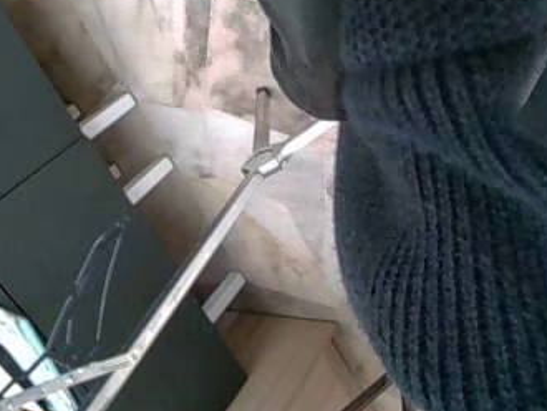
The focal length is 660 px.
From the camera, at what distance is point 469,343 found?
0.197 ft

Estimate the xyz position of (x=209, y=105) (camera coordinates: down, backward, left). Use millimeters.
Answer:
(-220, -1454, 137)

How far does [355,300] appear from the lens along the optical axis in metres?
0.075

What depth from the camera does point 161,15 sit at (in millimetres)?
1361

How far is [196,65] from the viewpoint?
4.592ft

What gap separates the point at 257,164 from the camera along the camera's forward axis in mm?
1074

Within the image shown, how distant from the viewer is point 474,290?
0.060 metres

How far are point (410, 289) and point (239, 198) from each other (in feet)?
3.182

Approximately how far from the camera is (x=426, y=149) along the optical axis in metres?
0.061

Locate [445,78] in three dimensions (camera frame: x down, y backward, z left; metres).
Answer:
(-0.012, -0.058, -0.016)

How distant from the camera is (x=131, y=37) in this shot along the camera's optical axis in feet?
4.768

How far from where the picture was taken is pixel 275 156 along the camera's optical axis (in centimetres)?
106.8

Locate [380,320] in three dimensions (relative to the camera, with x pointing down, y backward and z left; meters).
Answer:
(0.012, -0.067, -0.011)
